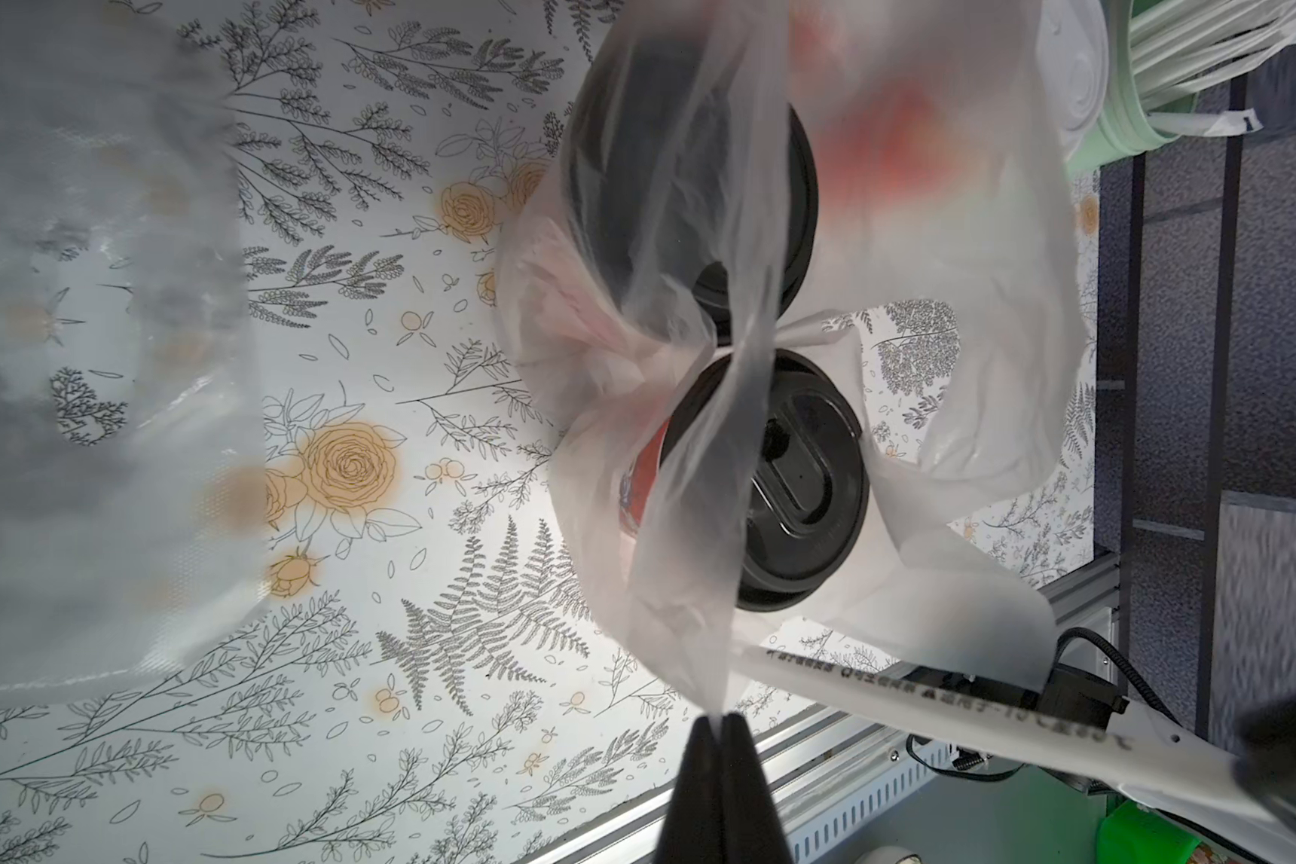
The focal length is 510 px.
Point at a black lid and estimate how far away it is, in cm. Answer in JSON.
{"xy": [812, 484], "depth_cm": 17.5}
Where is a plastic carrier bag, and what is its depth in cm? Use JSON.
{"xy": [119, 510], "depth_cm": 22.2}
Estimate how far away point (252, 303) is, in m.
0.239
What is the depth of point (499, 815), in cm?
31.6
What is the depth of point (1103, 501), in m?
0.693
